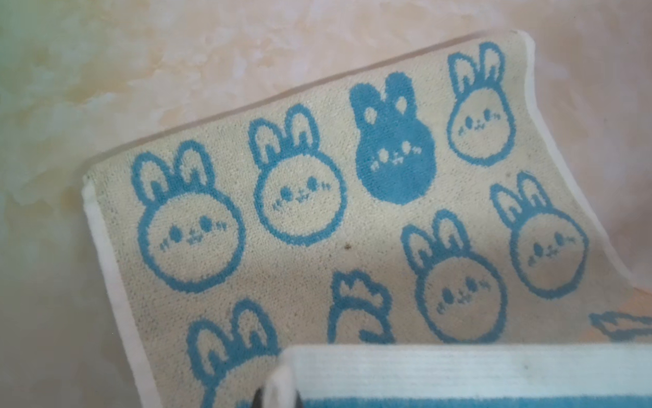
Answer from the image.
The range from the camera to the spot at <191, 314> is 6.4in.
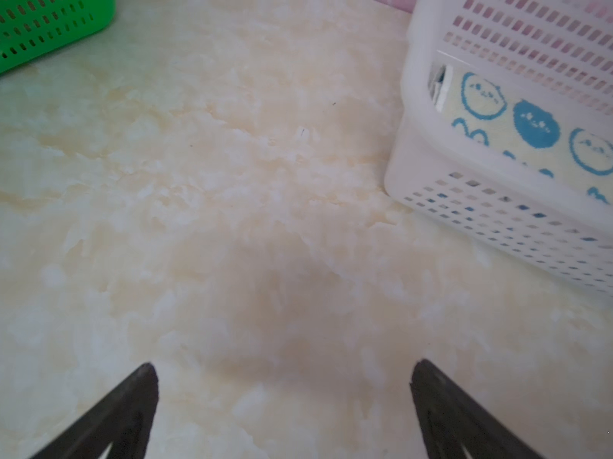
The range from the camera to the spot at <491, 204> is 6.7in.
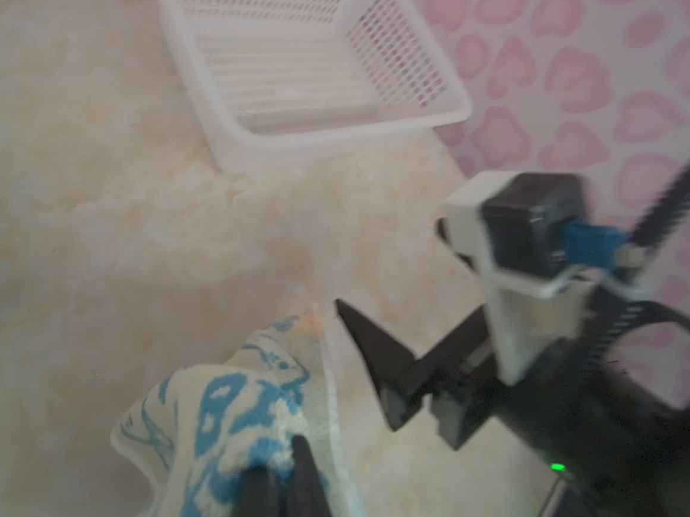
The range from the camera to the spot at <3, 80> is 12.0in.
